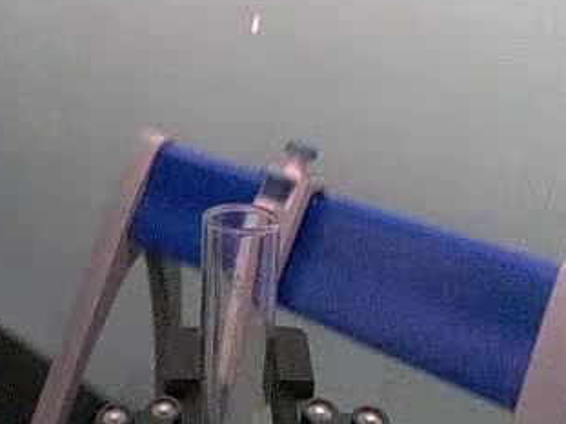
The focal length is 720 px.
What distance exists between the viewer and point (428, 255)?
0.37 m

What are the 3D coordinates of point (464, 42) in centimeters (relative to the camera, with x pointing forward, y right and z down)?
(46.2, 11.6, -10.9)

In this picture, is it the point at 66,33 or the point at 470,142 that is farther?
the point at 66,33

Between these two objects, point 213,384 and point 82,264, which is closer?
point 213,384

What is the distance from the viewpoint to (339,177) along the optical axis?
1.717 feet

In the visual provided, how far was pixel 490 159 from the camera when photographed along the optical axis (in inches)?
18.19

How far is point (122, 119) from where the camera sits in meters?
0.64

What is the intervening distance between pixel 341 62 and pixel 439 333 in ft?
0.74

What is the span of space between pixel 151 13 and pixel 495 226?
34.0 cm

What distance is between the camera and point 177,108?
60.4cm

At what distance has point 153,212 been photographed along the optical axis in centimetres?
46.6

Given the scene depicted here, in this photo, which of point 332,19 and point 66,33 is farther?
point 66,33

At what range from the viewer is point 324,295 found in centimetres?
39.4

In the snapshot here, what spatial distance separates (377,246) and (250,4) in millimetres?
256

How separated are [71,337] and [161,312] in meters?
0.08

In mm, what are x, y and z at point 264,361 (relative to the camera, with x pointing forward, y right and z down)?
(153, -4, 30)

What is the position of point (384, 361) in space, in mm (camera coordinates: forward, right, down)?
(515, 68, 100)

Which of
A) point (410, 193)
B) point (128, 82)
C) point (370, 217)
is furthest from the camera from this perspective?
point (128, 82)

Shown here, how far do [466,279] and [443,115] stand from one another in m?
0.15

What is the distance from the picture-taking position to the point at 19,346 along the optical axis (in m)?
0.73

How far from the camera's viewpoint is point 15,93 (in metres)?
0.73

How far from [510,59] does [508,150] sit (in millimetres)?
56

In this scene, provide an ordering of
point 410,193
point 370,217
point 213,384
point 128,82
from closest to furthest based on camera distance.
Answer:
point 213,384 → point 370,217 → point 410,193 → point 128,82
